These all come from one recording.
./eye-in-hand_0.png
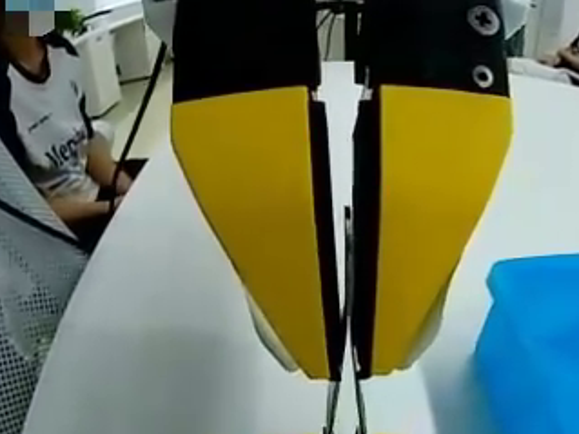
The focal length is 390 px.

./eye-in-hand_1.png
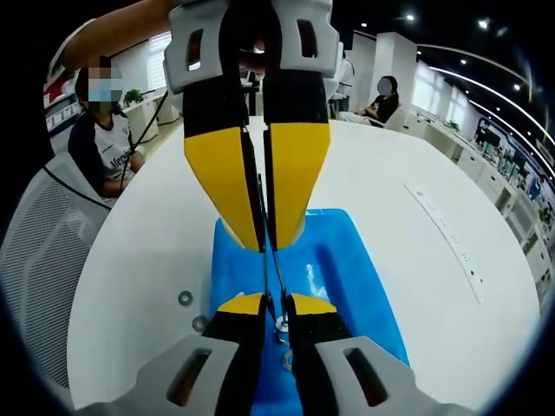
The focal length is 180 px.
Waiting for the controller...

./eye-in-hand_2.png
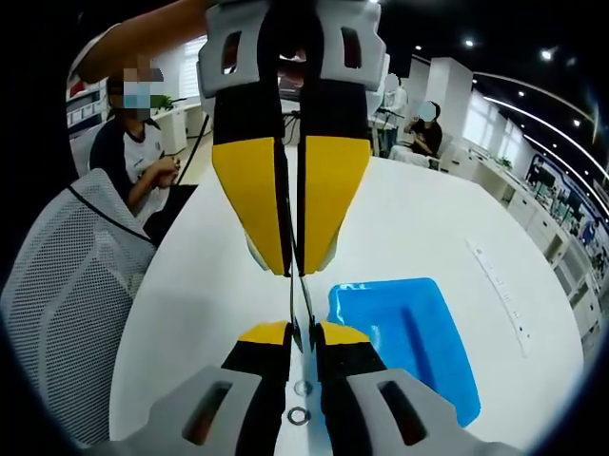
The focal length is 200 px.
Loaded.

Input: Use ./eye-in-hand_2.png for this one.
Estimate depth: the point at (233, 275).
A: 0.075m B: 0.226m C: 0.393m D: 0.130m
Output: B
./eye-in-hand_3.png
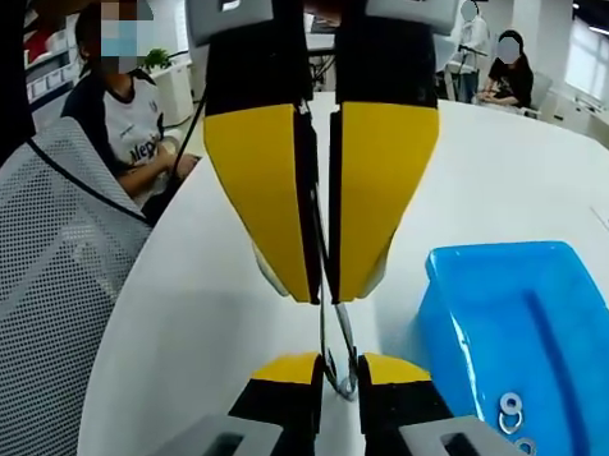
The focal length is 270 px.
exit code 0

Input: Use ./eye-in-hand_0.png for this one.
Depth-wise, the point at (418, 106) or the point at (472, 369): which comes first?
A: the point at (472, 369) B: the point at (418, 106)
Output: B
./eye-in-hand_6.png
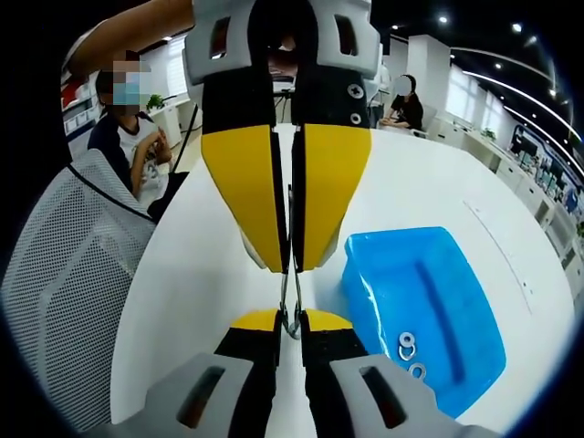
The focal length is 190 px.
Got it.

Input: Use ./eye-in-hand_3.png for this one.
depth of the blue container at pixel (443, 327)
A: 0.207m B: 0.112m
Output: B
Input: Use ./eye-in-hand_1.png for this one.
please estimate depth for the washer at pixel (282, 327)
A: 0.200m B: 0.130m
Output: B
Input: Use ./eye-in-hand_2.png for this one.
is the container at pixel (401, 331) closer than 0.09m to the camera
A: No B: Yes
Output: A
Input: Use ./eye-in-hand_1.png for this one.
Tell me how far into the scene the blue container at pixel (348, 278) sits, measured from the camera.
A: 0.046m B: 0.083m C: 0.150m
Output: C
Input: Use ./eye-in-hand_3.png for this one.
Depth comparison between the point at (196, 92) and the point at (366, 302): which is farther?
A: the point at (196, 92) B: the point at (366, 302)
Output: A
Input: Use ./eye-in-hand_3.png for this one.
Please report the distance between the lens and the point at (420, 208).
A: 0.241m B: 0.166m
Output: A
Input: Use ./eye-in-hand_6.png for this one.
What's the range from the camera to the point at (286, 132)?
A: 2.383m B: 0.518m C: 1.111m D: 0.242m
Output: B
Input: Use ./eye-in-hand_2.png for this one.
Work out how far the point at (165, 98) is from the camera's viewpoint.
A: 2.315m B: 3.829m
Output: A
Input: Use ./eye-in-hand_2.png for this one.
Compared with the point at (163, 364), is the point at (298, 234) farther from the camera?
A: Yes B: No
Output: B
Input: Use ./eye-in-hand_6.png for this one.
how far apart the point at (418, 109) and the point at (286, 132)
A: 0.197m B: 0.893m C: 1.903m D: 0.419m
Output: C
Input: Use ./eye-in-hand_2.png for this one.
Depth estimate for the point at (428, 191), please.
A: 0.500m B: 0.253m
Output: A
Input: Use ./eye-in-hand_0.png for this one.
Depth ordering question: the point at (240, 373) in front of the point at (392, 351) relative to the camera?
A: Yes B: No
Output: B
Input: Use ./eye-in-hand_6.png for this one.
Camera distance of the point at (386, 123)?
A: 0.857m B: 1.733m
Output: B
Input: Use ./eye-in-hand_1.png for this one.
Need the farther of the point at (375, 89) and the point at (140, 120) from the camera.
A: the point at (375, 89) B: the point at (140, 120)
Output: A
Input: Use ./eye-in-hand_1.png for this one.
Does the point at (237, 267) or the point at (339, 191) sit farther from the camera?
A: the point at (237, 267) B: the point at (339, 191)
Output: B
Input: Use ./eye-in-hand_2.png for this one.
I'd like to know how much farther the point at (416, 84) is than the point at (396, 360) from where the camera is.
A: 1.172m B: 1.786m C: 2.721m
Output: C
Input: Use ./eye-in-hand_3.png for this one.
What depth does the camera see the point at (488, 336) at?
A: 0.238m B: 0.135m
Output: B
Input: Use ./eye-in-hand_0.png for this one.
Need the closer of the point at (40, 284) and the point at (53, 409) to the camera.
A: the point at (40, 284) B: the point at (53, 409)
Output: B
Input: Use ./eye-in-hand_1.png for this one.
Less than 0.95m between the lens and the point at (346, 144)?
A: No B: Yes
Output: B
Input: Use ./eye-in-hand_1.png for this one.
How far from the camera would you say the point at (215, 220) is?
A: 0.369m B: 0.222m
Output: B
